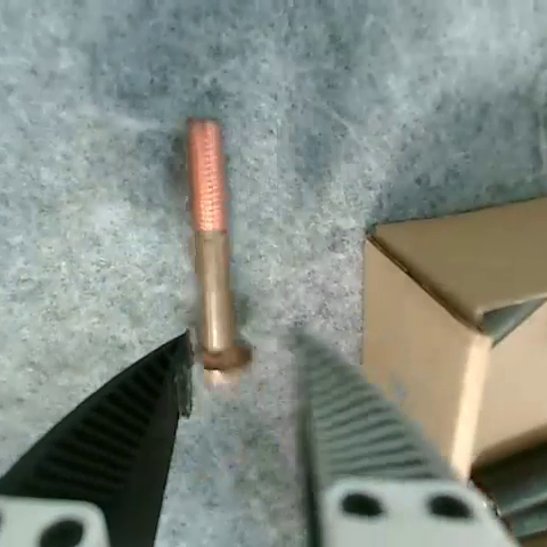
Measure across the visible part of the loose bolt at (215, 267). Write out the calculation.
True span ≈ 7.4 cm
Edge pixels: (197, 120), (228, 369)
Span in the image = √((228 - 197)² + (369 - 120)²) = 251 px
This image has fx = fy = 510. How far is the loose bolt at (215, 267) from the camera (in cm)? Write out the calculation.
Depth = focal length · true span / span in the image = 510 · 7.4 / 251 = 15.0 cm
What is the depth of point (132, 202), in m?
0.140
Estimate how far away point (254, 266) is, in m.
0.154
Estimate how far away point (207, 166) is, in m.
0.135
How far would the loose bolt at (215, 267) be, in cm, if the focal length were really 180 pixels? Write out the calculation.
Depth = focal length · true span / span in the image = 180 · 7.4 / 251 = 5.3 cm
